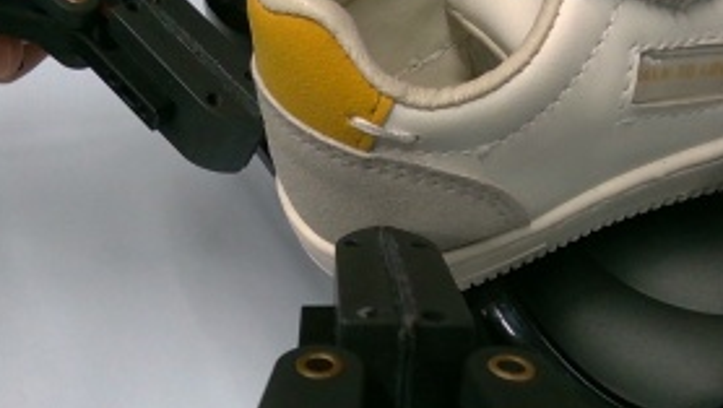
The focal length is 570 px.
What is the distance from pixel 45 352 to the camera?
23.5 centimetres

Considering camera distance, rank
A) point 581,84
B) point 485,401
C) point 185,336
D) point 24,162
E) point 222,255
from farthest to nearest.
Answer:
point 24,162 → point 222,255 → point 185,336 → point 581,84 → point 485,401

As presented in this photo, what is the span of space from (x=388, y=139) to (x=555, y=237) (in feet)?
0.16

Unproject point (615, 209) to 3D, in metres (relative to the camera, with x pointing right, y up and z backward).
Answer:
(0.056, -0.001, -0.130)

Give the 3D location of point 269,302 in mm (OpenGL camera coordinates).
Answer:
(-42, -45, -254)

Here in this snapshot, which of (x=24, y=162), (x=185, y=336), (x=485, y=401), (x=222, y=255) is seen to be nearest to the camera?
(x=485, y=401)

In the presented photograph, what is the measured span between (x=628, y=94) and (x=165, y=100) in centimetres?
9.8

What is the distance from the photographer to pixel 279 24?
0.346ft

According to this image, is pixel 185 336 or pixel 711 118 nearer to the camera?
pixel 711 118

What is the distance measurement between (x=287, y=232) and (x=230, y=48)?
0.508 feet

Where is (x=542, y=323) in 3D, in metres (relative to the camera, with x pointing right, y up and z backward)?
(0.043, -0.029, -0.137)

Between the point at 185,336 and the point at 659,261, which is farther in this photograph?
the point at 185,336

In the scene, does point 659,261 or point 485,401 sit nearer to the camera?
point 485,401

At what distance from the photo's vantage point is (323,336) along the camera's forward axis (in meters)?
0.09

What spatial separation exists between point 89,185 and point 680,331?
279 mm

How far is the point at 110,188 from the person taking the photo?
29.8cm

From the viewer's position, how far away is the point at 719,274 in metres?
0.13

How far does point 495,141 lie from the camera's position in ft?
0.38

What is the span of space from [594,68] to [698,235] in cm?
5.5

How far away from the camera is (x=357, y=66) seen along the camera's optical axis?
0.10m

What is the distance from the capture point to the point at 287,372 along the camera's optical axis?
0.224 feet

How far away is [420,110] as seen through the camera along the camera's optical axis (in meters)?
0.11

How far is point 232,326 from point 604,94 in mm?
185
